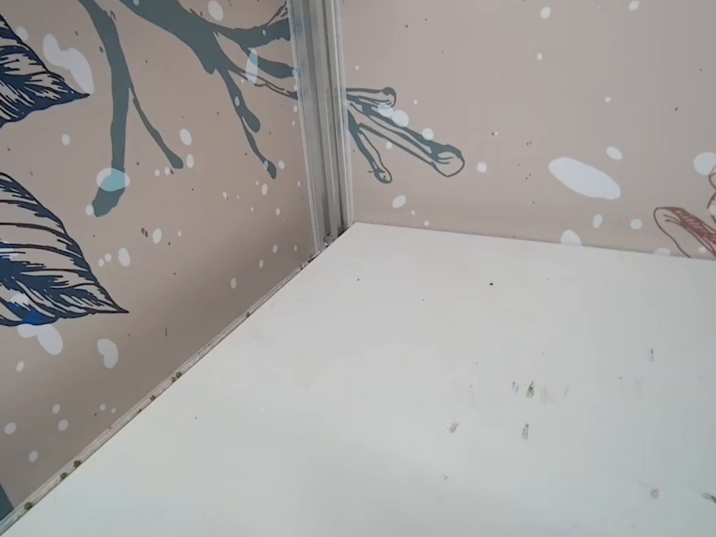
Seen from the camera, which is farther off, pixel 616,118 or pixel 17,233?

It would be pixel 616,118.

If I'm looking through this camera, how far away is pixel 161,502?

The depth is 26.4 cm.

the depth at pixel 499,367?

Pixel 499,367 sits about 36.0 cm away.

